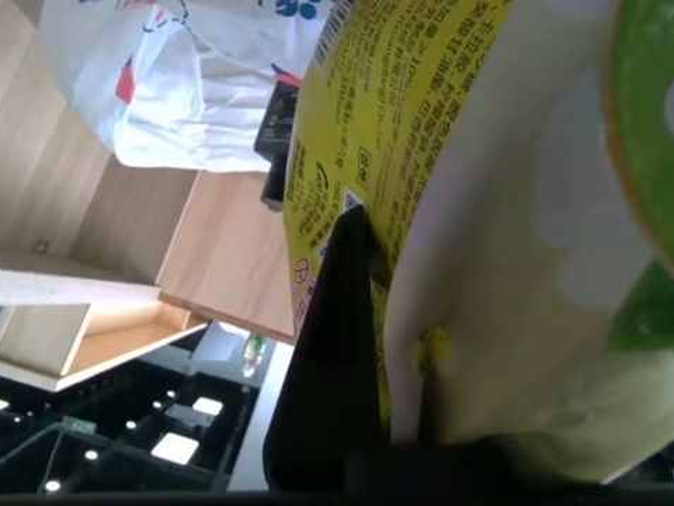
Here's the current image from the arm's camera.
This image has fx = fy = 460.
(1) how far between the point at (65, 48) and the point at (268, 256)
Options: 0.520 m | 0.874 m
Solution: 0.520 m
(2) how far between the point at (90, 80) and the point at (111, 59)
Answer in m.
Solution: 0.024 m
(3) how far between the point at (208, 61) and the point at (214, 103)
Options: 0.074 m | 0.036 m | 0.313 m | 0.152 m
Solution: 0.036 m
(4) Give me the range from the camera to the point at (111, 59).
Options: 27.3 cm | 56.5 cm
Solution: 27.3 cm
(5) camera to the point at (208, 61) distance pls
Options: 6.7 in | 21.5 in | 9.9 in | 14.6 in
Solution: 14.6 in
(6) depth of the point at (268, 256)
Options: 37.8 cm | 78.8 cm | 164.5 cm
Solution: 78.8 cm
